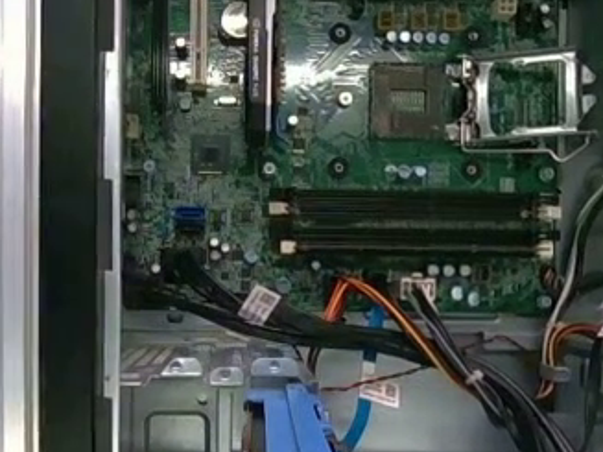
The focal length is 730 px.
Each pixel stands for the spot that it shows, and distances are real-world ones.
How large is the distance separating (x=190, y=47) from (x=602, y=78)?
0.219m

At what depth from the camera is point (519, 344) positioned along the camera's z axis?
1.392ft

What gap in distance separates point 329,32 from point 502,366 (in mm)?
215

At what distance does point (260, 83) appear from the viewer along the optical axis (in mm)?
383

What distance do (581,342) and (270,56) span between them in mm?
218

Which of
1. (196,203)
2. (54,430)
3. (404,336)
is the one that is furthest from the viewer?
(196,203)

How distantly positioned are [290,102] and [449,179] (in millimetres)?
99

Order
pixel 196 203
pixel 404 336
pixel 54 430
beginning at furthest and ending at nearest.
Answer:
pixel 196 203 → pixel 404 336 → pixel 54 430

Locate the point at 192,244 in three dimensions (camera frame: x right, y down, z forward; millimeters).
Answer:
(-61, 11, 405)

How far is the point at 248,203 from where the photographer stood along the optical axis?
41.1 cm

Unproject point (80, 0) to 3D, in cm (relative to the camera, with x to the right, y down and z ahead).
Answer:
(-7.6, -7.7, 25.3)

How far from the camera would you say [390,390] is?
1.217ft

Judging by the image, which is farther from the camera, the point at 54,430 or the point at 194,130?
the point at 194,130

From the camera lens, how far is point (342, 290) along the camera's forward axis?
38.0 centimetres

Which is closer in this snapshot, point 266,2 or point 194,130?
point 266,2

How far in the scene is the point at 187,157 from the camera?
1.346ft

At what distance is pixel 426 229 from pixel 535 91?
0.332 ft

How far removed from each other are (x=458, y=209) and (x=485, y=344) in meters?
0.080

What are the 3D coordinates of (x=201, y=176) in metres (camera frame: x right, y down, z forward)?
(-0.056, -0.027, 0.410)

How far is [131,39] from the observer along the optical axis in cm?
41.1

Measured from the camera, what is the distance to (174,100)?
41.1 cm

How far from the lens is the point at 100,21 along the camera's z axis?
25.6cm

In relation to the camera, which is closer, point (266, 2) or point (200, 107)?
point (266, 2)
